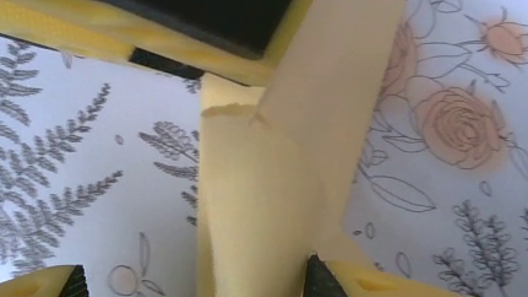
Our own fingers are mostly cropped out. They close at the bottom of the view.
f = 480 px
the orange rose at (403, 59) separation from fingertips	109 mm
